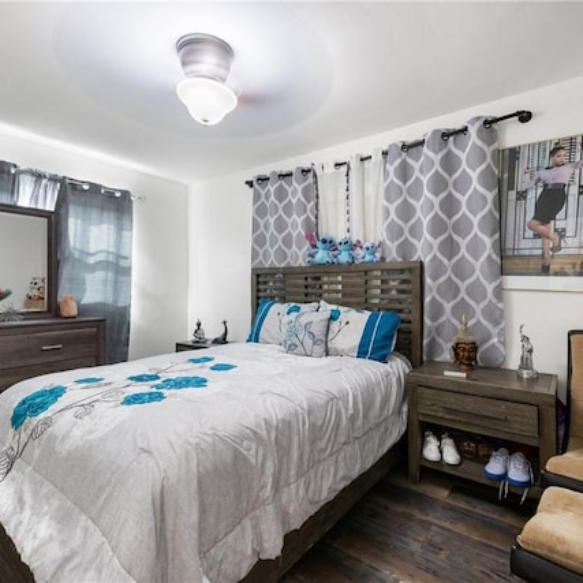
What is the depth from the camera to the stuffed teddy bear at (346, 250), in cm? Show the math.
Edge pixels: (345, 237), (345, 263)
Actual size across the view ~ 21.3 cm
Size in the image = 263 - 237 = 26 px
Focal length ~ 370 px
Distance = focal length * actual size / size in the image = 370 * 21.3 / 26 = 303.1 cm
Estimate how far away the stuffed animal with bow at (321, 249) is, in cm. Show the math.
Edge pixels: (312, 233), (312, 264)
Actual size across the view ~ 25.9 cm
Size in the image = 264 - 233 = 31 px
Distance = focal length * actual size / size in the image = 370 * 25.9 / 31 = 309.1 cm
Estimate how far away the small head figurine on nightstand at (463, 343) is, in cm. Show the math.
Edge pixels: (463, 316), (463, 371)
Actual size across the view ~ 34.2 cm
Size in the image = 371 - 316 = 55 px
Distance = focal length * actual size / size in the image = 370 * 34.2 / 55 = 230.1 cm
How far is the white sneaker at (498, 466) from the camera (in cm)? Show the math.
Edge pixels: (499, 448), (499, 480)
Actual size across the view ~ 17.8 cm
Size in the image = 480 - 448 = 32 px
Distance = focal length * actual size / size in the image = 370 * 17.8 / 32 = 205.8 cm
